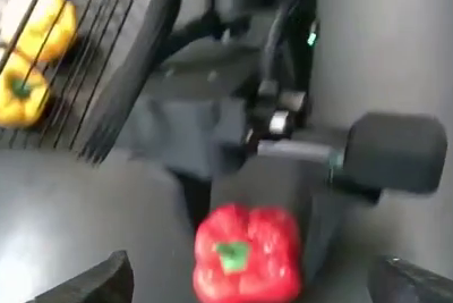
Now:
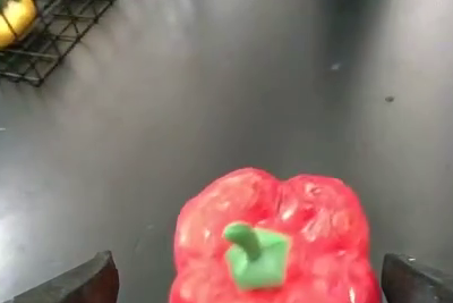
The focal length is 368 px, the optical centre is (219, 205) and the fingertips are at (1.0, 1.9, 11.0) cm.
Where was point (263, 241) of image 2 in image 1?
[238, 245]
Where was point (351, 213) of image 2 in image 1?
[286, 231]
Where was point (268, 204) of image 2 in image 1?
[241, 227]
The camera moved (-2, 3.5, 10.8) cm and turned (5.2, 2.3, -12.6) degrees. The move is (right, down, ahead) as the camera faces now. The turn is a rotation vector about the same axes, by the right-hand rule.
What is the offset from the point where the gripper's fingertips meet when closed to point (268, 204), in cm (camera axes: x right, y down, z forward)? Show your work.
Match in image 1: (241, 227)
Lens distortion: small
Corrected for the turn = (241, 227) rotated by (-5.2, -2.3, 12.6) degrees = (217, 263)
Disparity in y = 263 − 204 = 59 px
Pixels from centre = 263 − 205 = 58 px
Depth = (focal length × move down − pixels from centre × move ahead) / disparity = (368 × 3.5 − 58 × 10.8) / 59 = (1288 − 626.4) / 59 = 661.6 / 59 = 11.2 cm
Right of the camera = (x − centre x) × depth / focal length = (268 − 219) × 11.2 / 368 = 1.5 cm
Down from the camera = (y − centre y) × depth / focal length = (204 − 205) × 11.2 / 368 = 0.0 cm
From the fingertips = (right, down, depth) − fingertips = (1.5, 0.0, 11.2) − (1.0, 1.9, 11.0) = (0.5, -1.9, 0.2) cm
Between the fingers? maybe
